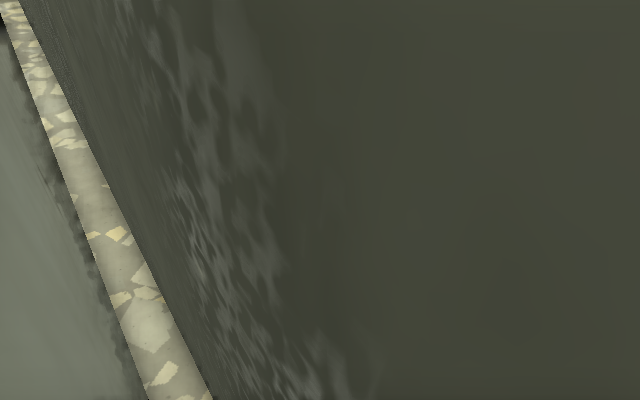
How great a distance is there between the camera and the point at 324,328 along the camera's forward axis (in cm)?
16.8

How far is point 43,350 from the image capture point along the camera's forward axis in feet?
0.548

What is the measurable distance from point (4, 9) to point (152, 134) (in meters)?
2.471

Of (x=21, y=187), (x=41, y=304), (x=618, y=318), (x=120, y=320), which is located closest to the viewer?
(x=618, y=318)

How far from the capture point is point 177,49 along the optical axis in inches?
7.88

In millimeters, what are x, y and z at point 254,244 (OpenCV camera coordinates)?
(-34, 23, 208)

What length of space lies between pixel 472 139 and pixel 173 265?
0.521 meters

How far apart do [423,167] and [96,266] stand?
0.988 m

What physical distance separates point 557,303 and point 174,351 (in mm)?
878

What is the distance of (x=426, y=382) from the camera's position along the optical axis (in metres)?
0.117

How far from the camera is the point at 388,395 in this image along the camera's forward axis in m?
0.141

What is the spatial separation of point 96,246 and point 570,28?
3.706 feet

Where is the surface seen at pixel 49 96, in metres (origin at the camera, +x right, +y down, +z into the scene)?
(-1.021, -0.391, 1.489)

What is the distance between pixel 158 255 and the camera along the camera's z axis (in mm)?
657

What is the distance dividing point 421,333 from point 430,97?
2.60 inches

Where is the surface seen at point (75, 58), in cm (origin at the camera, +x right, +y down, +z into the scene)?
(-40.3, -23.4, 65.1)

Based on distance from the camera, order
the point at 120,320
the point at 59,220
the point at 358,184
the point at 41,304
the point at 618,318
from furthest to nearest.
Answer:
1. the point at 120,320
2. the point at 59,220
3. the point at 41,304
4. the point at 358,184
5. the point at 618,318

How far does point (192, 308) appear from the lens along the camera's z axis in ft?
1.725

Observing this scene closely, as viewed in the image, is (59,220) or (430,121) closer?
(430,121)

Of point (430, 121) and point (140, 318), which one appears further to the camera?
point (140, 318)

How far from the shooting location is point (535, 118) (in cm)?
6.3

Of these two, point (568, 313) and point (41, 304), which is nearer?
point (568, 313)

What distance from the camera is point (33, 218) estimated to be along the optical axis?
0.289 m
